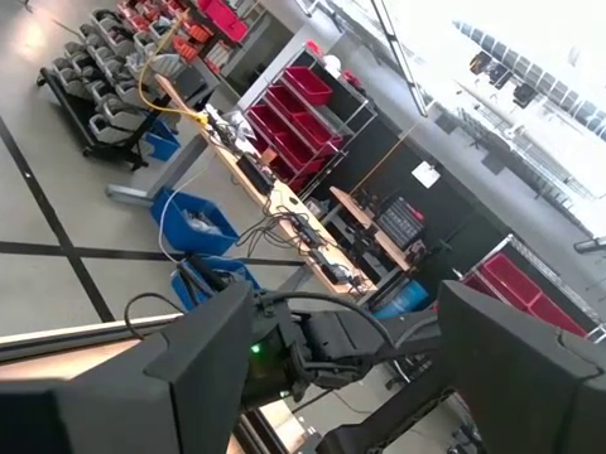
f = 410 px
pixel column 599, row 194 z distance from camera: 374 centimetres.
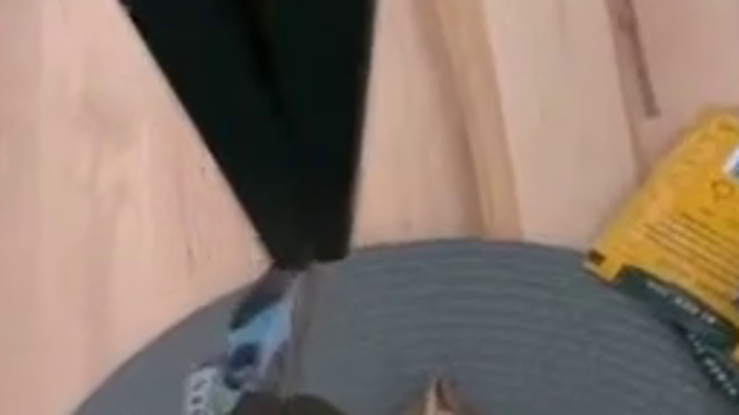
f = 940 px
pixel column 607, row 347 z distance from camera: 34 centimetres.
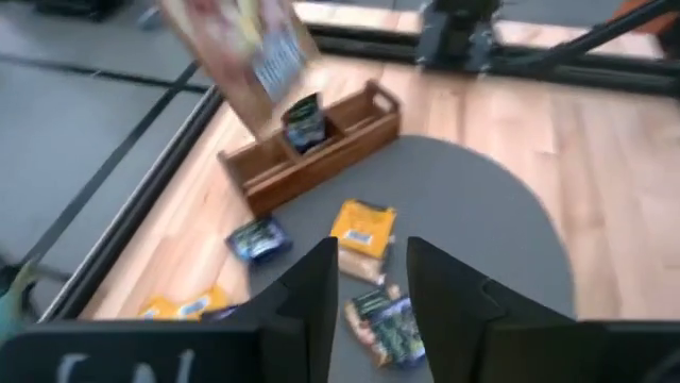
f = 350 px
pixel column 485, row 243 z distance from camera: 41 centimetres.
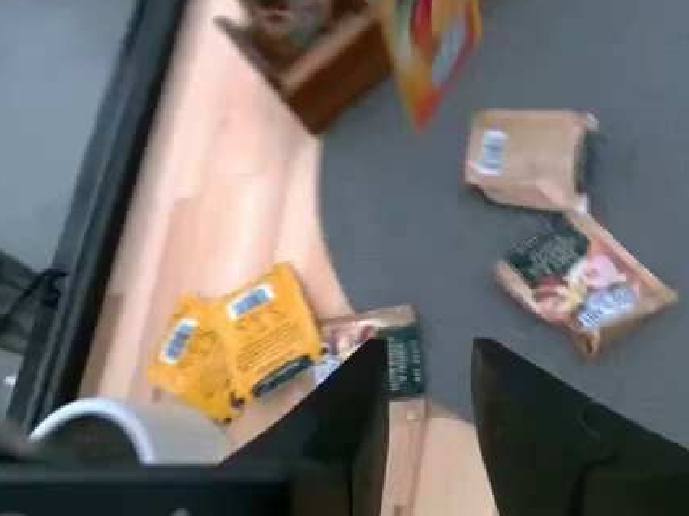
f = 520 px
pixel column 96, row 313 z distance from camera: 39 centimetres.
